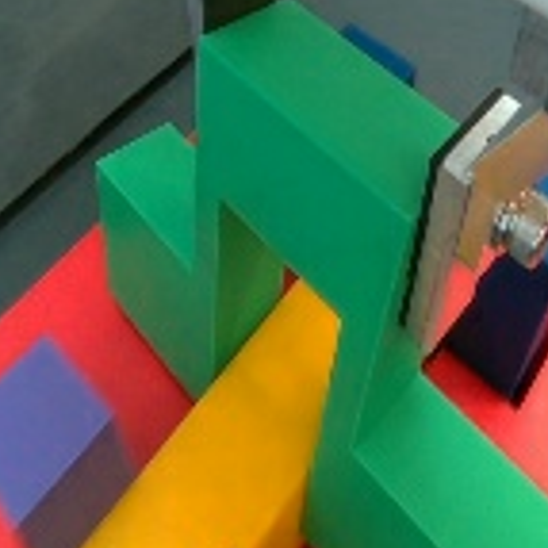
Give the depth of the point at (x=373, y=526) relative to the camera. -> Estimated at 154 millimetres.
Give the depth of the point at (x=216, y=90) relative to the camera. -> Estimated at 142 millimetres.
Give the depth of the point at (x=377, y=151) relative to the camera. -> Estimated at 123 millimetres.
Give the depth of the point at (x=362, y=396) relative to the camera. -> Estimated at 138 millimetres.
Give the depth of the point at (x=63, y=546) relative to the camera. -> Estimated at 153 millimetres.
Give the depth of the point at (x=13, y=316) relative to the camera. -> Estimated at 233 millimetres.
